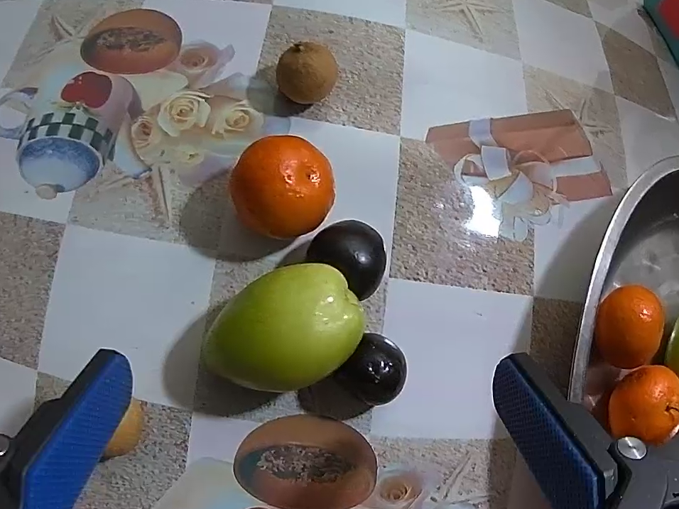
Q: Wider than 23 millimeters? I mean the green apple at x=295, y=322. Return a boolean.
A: True
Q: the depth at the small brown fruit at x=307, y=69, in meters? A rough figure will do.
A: 0.16
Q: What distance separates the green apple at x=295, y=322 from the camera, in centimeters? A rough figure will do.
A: 12
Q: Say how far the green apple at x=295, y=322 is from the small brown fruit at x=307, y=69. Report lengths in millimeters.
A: 96
